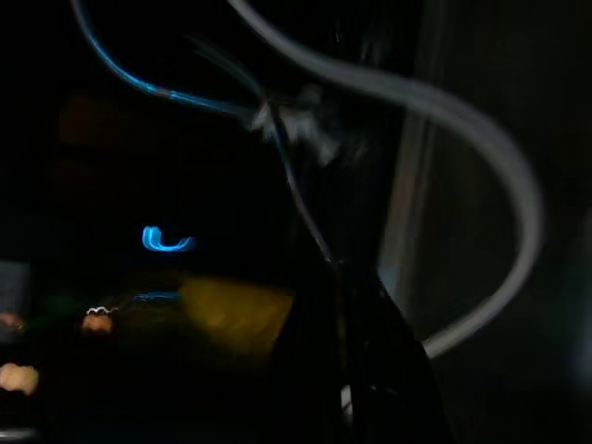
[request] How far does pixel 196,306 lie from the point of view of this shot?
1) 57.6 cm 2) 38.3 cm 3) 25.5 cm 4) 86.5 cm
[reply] 2)
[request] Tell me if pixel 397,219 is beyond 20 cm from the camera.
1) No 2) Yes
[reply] 2)
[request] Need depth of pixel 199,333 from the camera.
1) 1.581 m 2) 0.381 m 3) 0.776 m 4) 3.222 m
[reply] 2)
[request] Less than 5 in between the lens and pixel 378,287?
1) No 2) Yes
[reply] 2)
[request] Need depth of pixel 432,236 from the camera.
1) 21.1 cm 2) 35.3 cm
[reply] 2)
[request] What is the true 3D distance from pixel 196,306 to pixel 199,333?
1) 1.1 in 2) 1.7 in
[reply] 1)
